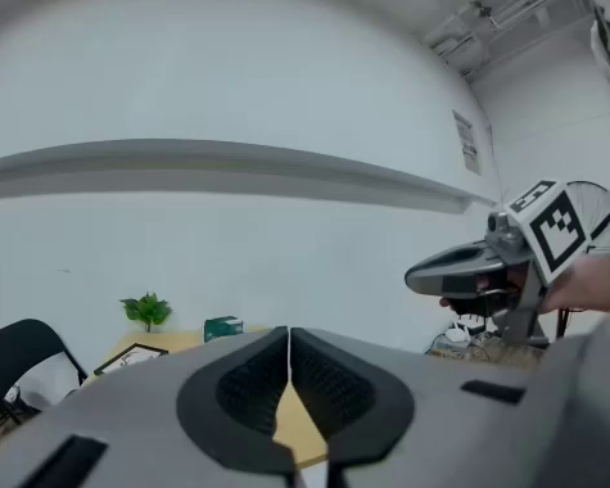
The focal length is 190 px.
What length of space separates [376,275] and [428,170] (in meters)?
0.752

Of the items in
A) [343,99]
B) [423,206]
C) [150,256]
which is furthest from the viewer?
[423,206]

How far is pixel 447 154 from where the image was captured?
1.219m

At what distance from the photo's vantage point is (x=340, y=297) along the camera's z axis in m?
1.028

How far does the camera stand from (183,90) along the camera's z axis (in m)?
0.546

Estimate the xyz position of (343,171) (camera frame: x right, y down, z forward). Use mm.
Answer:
(214, -393, 1005)

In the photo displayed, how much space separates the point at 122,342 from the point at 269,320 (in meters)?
0.643

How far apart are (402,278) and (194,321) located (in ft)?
4.022

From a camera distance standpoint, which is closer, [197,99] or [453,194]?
[197,99]

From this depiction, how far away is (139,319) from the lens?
1.963 ft

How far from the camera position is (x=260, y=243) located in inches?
33.53

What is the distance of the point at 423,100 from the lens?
3.750 ft

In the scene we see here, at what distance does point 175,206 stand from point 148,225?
5.60 inches

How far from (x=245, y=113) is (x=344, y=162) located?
0.501m

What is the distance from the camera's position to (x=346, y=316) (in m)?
1.046

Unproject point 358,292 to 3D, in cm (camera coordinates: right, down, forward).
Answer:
(30.7, 27.4, 107.6)

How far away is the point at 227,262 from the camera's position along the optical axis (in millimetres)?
796

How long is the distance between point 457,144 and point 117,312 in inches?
99.21

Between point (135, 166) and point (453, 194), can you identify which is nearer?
point (135, 166)

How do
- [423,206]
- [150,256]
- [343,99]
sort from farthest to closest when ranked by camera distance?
[423,206] > [343,99] > [150,256]

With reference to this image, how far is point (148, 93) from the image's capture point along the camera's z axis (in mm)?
491

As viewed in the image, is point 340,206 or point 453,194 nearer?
point 340,206

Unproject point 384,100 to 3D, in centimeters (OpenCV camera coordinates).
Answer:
(49.8, -85.6, 96.2)
